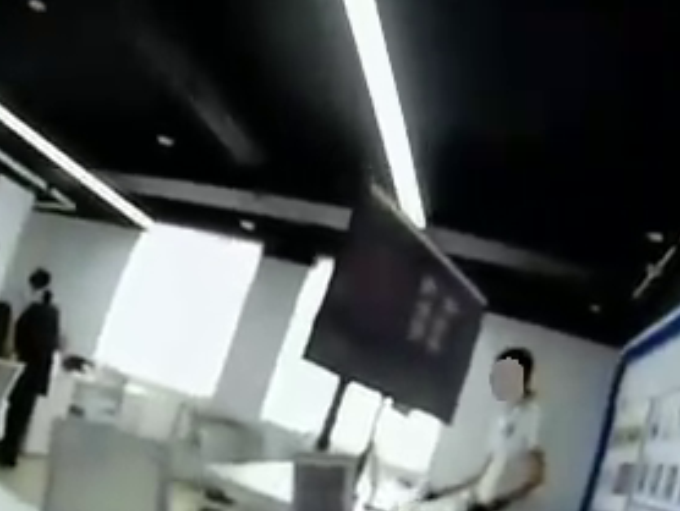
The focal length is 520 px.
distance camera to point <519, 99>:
92 in
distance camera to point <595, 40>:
71 in
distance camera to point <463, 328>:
49 in
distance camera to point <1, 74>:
126 in
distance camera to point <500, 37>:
79 in
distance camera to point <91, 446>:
54 in
